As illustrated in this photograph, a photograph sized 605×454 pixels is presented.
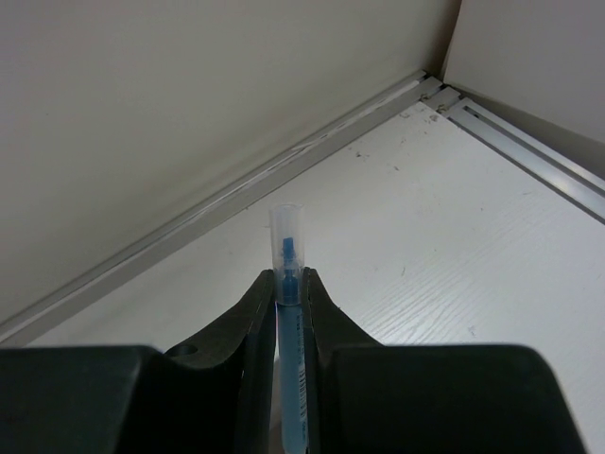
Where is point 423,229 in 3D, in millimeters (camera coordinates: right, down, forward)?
(115, 0, 359)

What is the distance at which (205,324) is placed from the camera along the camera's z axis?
1.104ft

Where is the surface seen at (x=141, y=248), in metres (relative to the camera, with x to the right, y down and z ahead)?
(-0.174, 0.020, 0.397)

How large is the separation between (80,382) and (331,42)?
15.46 inches

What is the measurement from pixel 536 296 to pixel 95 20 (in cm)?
38.9

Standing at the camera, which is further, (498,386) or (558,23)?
(558,23)

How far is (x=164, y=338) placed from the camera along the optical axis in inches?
13.16

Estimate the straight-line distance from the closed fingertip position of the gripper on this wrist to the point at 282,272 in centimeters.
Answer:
0.8

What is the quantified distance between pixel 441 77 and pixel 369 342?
50.0cm

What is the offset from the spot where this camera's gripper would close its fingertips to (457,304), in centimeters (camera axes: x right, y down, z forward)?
(13.4, 4.4, 16.6)

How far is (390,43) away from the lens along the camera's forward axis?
41.6 centimetres

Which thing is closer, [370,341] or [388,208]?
[370,341]

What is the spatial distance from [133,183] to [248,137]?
0.12 m

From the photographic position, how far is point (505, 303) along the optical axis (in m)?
0.31

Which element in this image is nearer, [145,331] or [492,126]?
[145,331]

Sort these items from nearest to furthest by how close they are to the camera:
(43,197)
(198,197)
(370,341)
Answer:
(370,341) → (43,197) → (198,197)

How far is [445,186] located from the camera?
0.38 meters

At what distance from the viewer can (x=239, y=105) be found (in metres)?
0.36

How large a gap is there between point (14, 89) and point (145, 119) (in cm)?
9.0

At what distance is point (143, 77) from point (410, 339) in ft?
0.97

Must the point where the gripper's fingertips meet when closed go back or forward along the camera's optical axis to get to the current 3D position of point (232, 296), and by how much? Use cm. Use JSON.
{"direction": "forward", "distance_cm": 19.9}

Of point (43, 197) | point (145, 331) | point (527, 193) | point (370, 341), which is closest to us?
point (370, 341)

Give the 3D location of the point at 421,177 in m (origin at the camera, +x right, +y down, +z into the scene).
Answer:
(0.123, -0.055, 0.393)

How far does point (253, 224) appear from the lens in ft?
1.28

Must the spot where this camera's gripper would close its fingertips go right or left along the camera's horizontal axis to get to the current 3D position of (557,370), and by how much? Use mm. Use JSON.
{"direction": "right", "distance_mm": 27}

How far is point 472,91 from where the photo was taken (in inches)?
18.23

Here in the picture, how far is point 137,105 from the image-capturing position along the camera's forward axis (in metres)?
0.30
